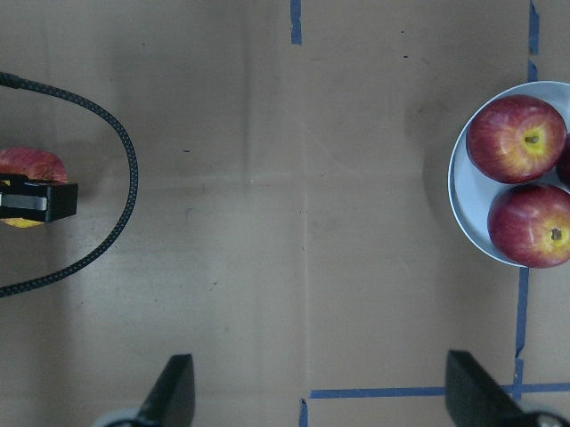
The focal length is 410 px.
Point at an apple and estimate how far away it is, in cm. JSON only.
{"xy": [515, 138], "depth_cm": 34.9}
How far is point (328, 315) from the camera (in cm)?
43.9
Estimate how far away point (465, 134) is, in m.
0.406
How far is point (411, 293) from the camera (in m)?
0.436
